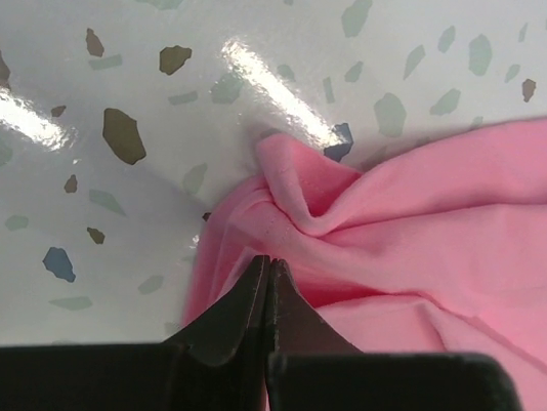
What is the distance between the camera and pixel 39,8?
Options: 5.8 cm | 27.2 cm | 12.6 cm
12.6 cm
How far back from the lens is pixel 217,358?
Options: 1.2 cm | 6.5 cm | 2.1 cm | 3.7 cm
6.5 cm
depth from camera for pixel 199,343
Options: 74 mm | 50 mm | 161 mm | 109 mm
74 mm
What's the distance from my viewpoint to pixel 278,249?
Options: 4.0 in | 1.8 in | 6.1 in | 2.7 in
6.1 in
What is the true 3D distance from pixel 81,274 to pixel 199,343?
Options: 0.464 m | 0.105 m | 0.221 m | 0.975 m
0.105 m
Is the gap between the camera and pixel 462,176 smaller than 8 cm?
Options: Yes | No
No
